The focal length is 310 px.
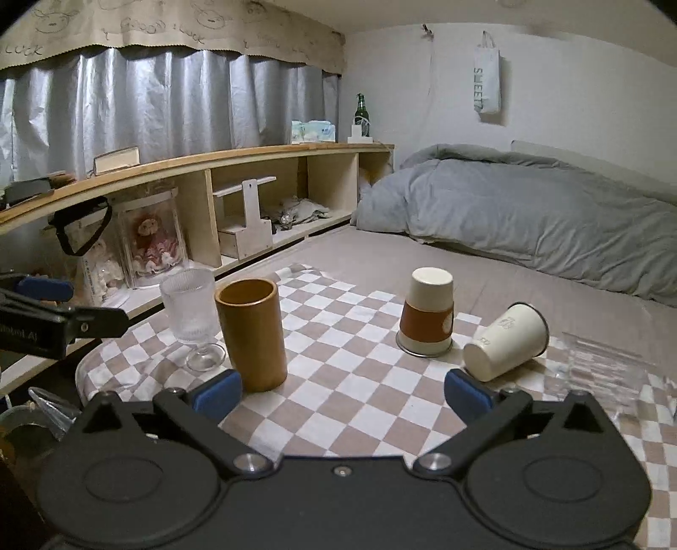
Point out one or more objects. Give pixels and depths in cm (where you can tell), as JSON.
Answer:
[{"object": "clear glass", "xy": [601, 368]}, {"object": "cream cup", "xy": [506, 341], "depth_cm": 34.6}, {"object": "upright ribbed stem glass", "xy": [193, 315]}, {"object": "brown wooden cup", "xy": [252, 332], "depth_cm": 32.0}, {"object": "brown sleeve", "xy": [426, 315], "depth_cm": 39.9}]

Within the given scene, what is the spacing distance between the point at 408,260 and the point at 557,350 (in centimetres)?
57.0

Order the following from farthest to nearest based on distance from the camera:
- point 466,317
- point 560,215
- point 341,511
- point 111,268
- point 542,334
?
1. point 560,215
2. point 111,268
3. point 466,317
4. point 542,334
5. point 341,511

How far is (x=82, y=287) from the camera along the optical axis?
502mm

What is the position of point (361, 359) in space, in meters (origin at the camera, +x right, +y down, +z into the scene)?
(0.018, 0.085, 0.414)

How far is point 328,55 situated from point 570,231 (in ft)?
4.347

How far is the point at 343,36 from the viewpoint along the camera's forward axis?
4.083 ft

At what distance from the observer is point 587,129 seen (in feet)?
2.927

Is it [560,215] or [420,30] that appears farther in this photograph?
[420,30]

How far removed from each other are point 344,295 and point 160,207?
1.681 feet

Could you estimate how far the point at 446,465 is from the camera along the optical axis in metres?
0.055

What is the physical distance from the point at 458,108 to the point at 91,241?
1413mm

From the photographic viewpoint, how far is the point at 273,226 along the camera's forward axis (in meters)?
0.982

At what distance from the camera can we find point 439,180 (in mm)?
1054

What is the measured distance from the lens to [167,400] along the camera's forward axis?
0.246 feet

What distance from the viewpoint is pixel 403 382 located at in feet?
1.222

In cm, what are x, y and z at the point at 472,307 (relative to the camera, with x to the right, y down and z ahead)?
(28.6, 2.9, 68.2)

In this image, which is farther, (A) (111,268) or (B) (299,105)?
(B) (299,105)
